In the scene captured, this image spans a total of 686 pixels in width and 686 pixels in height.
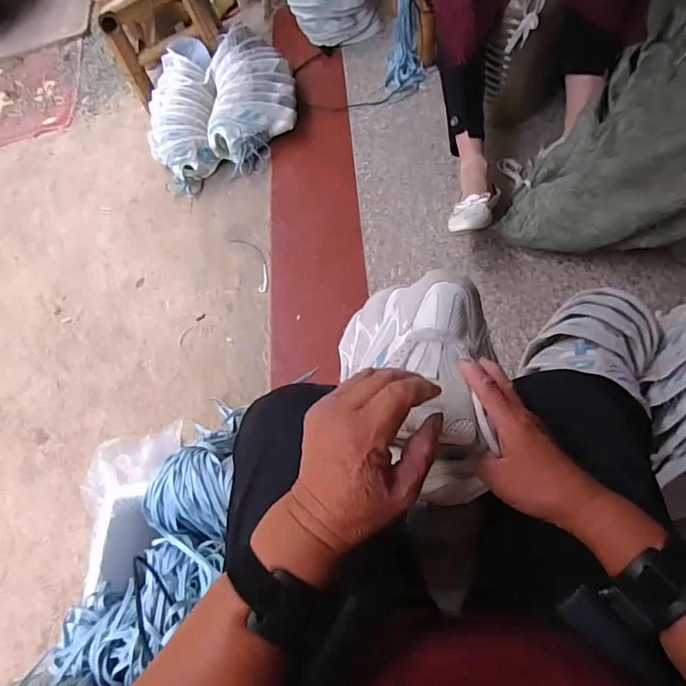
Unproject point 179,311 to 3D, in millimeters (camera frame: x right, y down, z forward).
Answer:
(-375, -73, 1088)

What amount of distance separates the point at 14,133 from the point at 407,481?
5.975 feet

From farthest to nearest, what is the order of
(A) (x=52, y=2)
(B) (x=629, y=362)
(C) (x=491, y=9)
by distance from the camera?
(A) (x=52, y=2) → (C) (x=491, y=9) → (B) (x=629, y=362)

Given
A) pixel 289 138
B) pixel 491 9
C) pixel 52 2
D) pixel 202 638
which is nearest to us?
pixel 202 638

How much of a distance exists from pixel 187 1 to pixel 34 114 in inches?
27.04

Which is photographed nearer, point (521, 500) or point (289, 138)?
point (521, 500)

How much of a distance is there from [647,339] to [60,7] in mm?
2196

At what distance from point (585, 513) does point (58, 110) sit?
1.868 meters

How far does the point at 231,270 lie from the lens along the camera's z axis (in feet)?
3.641

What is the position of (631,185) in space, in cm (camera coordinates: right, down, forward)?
(55.0, -30.0, 90.4)

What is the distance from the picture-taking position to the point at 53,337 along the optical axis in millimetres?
1125

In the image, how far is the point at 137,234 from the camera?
1.233m

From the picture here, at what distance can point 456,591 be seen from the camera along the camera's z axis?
44.9 centimetres

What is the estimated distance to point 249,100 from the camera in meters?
1.150

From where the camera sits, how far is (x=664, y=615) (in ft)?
0.961

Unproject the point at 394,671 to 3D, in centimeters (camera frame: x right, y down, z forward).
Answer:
(3.3, 20.9, 30.1)

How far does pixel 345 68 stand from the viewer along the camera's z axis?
134.4 centimetres

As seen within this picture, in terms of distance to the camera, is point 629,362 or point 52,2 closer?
point 629,362

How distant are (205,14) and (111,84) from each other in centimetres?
46.3

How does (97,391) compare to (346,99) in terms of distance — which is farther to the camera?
(346,99)

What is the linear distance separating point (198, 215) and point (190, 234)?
0.195ft

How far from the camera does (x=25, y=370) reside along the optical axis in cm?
109.8

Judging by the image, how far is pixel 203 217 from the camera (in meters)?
1.206
